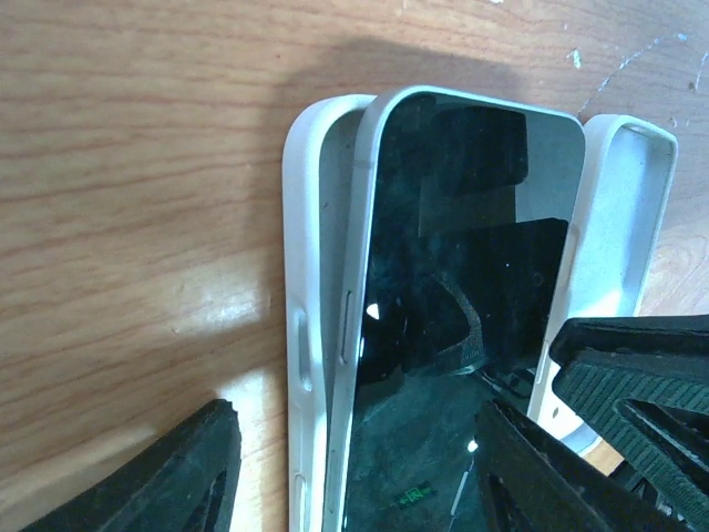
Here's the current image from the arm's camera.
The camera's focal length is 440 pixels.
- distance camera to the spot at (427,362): 10.6 centimetres
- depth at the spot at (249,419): 10.1 centimetres
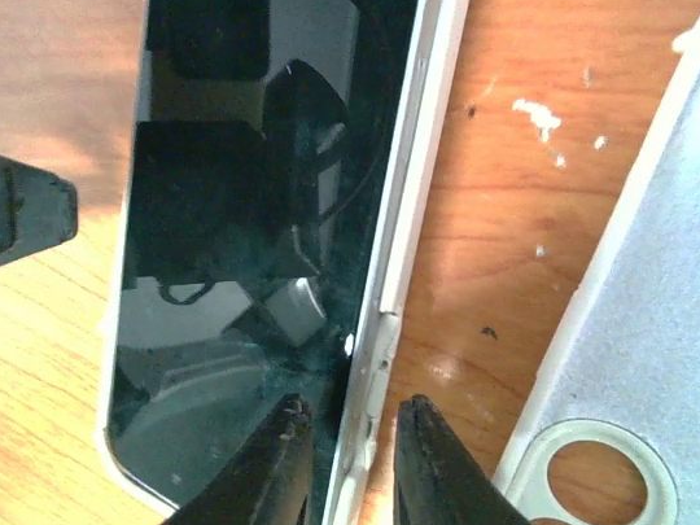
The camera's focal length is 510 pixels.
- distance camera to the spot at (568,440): 9.4 centimetres
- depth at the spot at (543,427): 9.6 centimetres
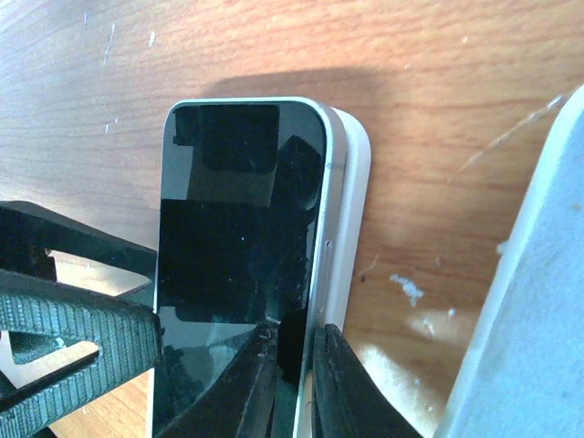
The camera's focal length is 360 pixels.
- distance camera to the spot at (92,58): 18.9 centimetres
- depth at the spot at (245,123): 9.7 centimetres
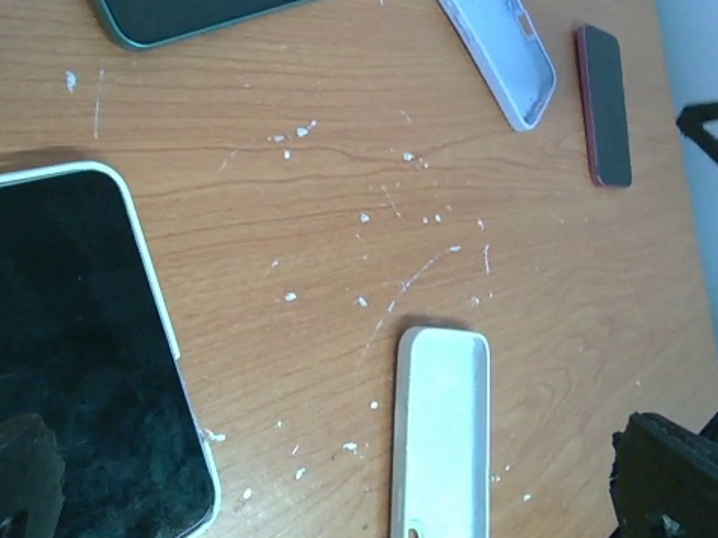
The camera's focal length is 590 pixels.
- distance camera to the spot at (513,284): 42.8 centimetres
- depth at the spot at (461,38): 40.7 centimetres
